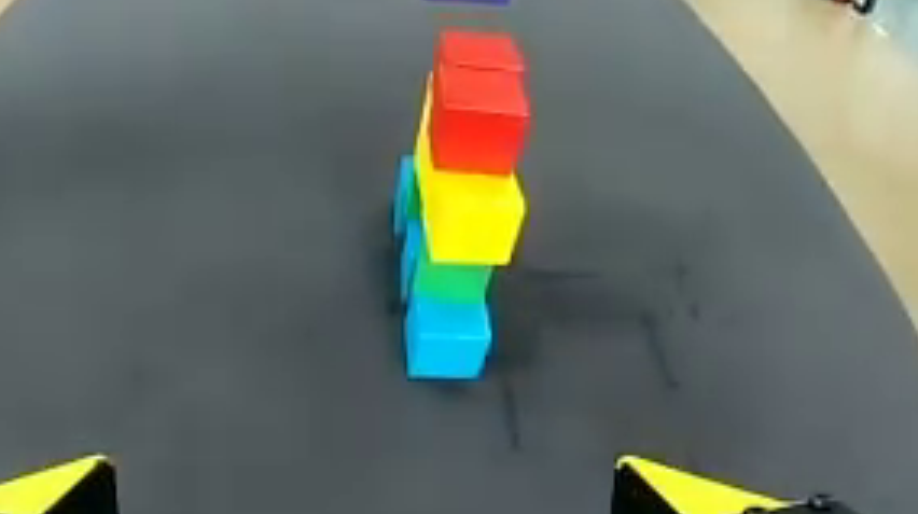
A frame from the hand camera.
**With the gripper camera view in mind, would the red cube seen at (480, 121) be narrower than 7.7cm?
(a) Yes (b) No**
a

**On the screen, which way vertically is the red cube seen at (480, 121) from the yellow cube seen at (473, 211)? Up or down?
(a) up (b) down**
a

